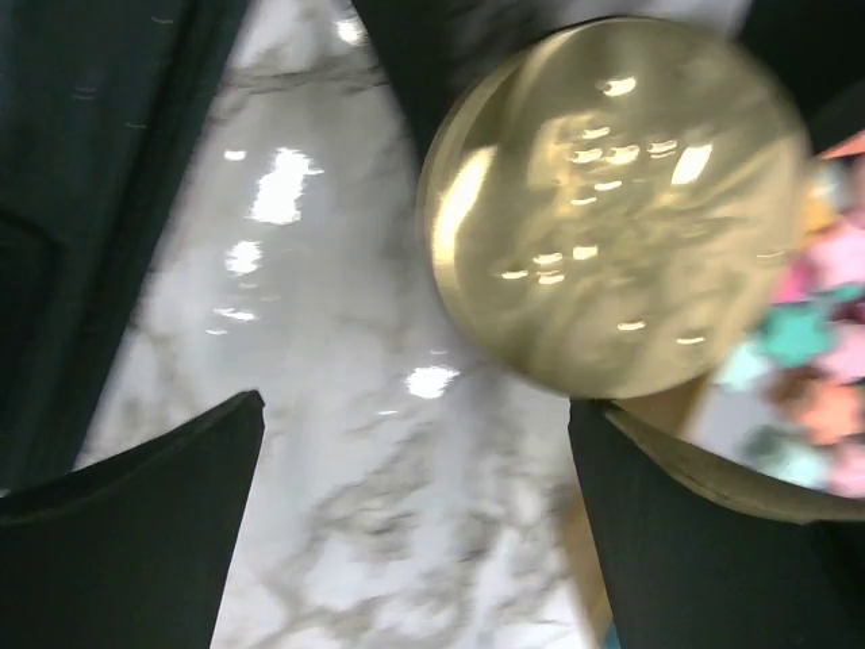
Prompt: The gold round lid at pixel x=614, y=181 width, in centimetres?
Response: Looks like 8.2 centimetres.

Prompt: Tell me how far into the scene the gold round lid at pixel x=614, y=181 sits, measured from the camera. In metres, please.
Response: I'd say 0.112 metres.

